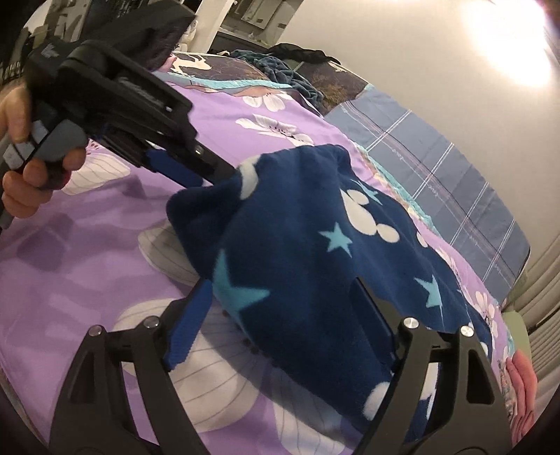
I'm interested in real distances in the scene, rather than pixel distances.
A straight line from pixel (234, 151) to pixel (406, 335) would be 12.6 inches long.
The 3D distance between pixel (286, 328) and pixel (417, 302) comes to 4.9 inches.
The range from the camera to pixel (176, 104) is 3.3 inches.
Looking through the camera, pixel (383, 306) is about 3.3 inches away.
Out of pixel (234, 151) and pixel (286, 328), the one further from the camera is pixel (234, 151).
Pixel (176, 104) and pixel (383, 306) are 5.3 inches apart.
